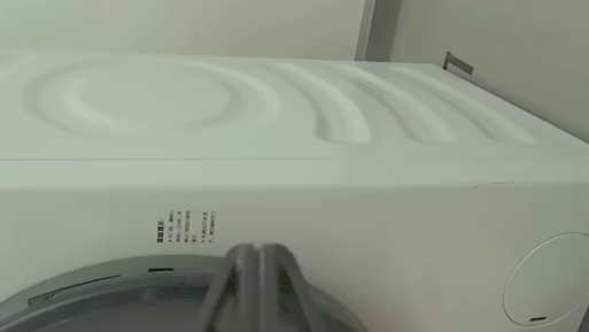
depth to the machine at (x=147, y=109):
582 mm
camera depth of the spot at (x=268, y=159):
493 mm
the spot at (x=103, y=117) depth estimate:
552 mm
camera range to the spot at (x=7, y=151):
453 mm
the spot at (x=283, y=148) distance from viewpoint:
515 mm
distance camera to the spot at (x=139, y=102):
600 mm
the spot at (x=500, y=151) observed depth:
551 mm
